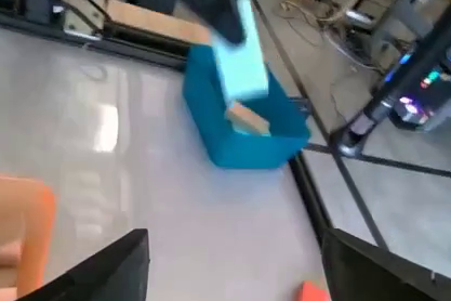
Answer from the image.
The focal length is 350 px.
Which direction, right or left, do you sweep the tan block located at <248, 118> to get it farther from the gripper, as the camera sees it? Right
To close the sideways distance to the tan block located at <248, 118>, should the arm shift right or left as seen by the wrist camera? Right
